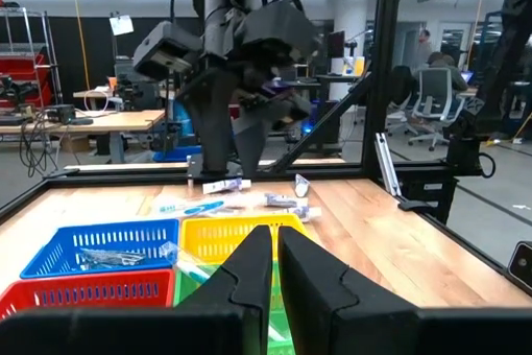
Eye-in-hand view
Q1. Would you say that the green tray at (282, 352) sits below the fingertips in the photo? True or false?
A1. True.

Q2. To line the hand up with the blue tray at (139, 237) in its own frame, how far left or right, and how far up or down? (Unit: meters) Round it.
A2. 0.14 meters left / 0.15 meters down.

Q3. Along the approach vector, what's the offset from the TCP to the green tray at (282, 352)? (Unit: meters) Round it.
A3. 0.10 meters.

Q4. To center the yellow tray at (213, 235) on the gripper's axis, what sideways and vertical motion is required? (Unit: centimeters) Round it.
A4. 5 centimeters left / 16 centimeters down.

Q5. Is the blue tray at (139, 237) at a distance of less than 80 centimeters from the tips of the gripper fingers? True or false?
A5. True.

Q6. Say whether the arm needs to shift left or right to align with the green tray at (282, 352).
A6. Right.

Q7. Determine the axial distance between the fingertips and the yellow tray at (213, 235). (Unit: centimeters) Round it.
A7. 30 centimeters.

